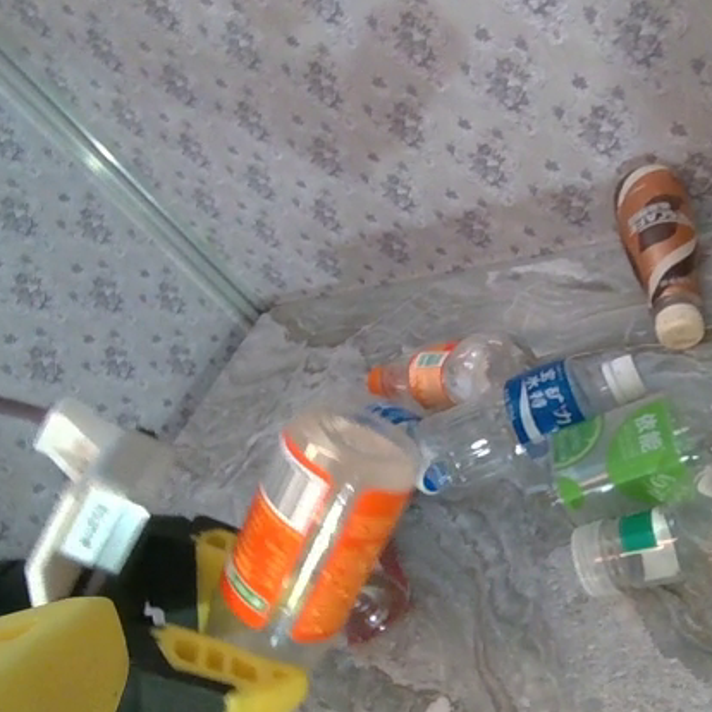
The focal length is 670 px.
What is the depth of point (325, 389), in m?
0.720
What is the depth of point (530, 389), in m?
0.452
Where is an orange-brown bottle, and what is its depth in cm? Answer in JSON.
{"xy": [656, 222], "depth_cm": 50.8}
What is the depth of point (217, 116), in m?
0.718
